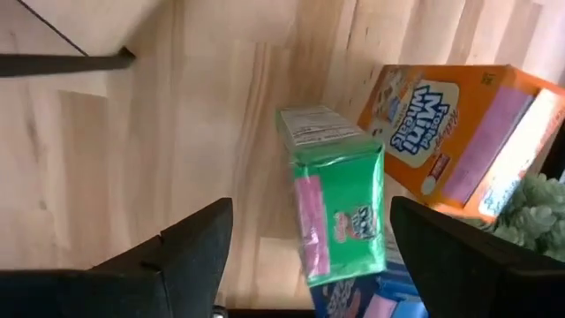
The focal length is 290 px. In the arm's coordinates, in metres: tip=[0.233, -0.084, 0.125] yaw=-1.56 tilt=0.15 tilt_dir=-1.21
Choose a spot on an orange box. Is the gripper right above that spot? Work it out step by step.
Orange box: at (467, 132)
Where the gripper would land: (309, 194)
Gap right in the image ≈ 0.079 m
Gap up in the image ≈ 0.021 m
Image right, in the arm's axes = (cos(yaw), sin(yaw)) = (cos(-1.56), sin(-1.56)) = (0.011, -1.000)
Image up, in the arm's axes = (-sin(yaw), cos(yaw)) = (1.000, 0.011)
Move = gap right * image right + gap up * image up = 0.079 * (0.011, -1.000) + 0.021 * (1.000, 0.011) = (0.022, -0.079) m
Goal = tip + move = (0.233, -0.084) + (0.022, -0.079) = (0.255, -0.163) m
Distance to move = sqrt(0.022^2 + (-0.079)^2) = 0.082 m
Lined up (within 0.02 m)? 0.082 >= 0.02, so no
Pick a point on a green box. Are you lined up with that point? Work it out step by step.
Green box: at (340, 203)
Where the gripper would land: (309, 194)
Gap right in the image ≈ 0.013 m
Gap up in the image ≈ -0.005 m
Image right, in the arm's axes = (cos(yaw), sin(yaw)) = (cos(-1.56), sin(-1.56)) = (0.011, -1.000)
Image up, in the arm's axes = (-sin(yaw), cos(yaw)) = (1.000, 0.011)
Move = gap right * image right + gap up * image up = 0.013 * (0.011, -1.000) + (-0.005) * (1.000, 0.011) = (-0.005, -0.013) m
Goal = tip + move = (0.233, -0.084) + (-0.005, -0.013) = (0.228, -0.097) m
Distance to move = sqrt((-0.005)^2 + (-0.013)^2) = 0.014 m
Lined up (within 0.02 m)? 0.014 < 0.02, so yes
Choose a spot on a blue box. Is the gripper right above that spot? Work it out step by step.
Blue box: at (371, 304)
Where the gripper would land: (309, 194)
Gap right in the image ≈ 0.038 m
Gap up in the image ≈ -0.072 m
Image right, in the arm's axes = (cos(yaw), sin(yaw)) = (cos(-1.56), sin(-1.56)) = (0.011, -1.000)
Image up, in the arm's axes = (-sin(yaw), cos(yaw)) = (1.000, 0.011)
Move = gap right * image right + gap up * image up = 0.038 * (0.011, -1.000) + (-0.072) * (1.000, 0.011) = (-0.072, -0.039) m
Goal = tip + move = (0.233, -0.084) + (-0.072, -0.039) = (0.161, -0.123) m
Distance to move = sqrt((-0.072)^2 + (-0.039)^2) = 0.082 m
Lined up (within 0.02 m)? 0.082 >= 0.02, so no
